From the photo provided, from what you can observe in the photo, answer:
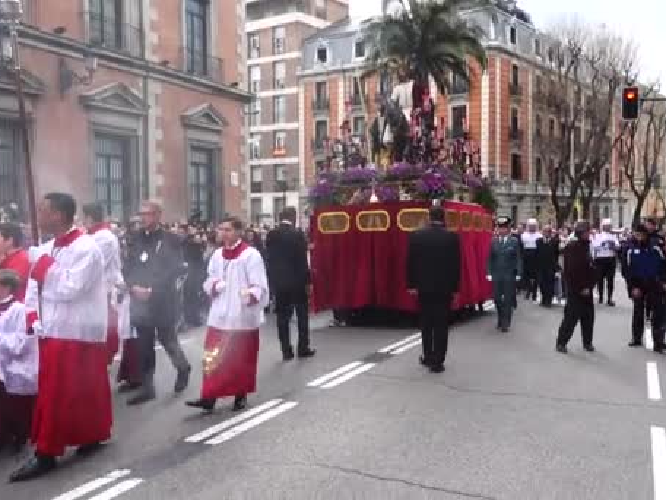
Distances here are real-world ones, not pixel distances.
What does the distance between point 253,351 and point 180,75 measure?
17931mm

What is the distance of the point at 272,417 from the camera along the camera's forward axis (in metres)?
7.34

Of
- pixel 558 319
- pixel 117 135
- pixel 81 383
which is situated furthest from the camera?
pixel 117 135

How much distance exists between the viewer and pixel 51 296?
5.87 m

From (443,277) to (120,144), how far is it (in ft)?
50.3

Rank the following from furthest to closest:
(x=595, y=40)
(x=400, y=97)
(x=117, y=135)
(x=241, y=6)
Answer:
(x=595, y=40) → (x=241, y=6) → (x=117, y=135) → (x=400, y=97)

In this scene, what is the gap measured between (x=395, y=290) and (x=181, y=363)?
5.28 meters

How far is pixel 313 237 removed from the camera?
14191 mm

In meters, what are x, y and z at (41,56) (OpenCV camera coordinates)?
(-6.61, -4.40, 19.56)

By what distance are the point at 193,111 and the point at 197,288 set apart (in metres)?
11.6

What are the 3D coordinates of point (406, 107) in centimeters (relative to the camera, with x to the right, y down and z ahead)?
(158, -305, 1807)

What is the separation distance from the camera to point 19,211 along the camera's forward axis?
18.9m

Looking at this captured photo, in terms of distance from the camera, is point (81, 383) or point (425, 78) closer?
point (81, 383)

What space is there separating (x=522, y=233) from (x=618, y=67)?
863 inches

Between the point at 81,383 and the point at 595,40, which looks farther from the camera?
the point at 595,40

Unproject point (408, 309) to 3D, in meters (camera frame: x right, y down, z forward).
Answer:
(1.18, 0.93, 13.18)

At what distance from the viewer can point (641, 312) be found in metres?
11.4

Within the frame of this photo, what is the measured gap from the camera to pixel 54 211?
19.6 feet

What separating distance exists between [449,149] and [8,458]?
445 inches

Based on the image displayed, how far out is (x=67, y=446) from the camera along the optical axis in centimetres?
616

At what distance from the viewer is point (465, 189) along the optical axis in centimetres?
1516

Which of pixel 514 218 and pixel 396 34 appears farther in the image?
pixel 514 218

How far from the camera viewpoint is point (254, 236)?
16.6 m
